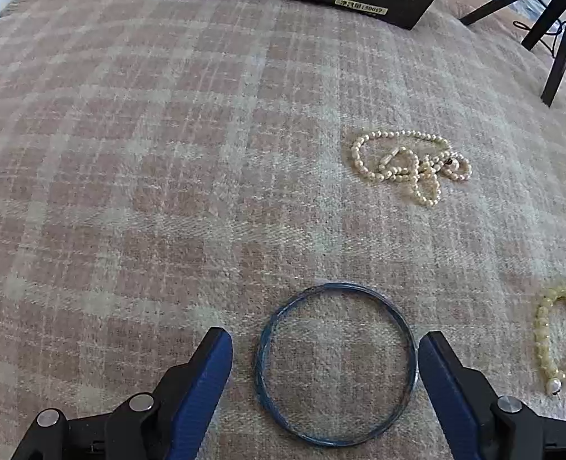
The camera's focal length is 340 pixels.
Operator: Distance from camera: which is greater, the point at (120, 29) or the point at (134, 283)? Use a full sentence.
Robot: Between the point at (120, 29) and the point at (134, 283), the more distant from the lens is the point at (120, 29).
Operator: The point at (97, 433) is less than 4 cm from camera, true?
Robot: no
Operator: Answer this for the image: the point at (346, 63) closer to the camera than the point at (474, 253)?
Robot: no
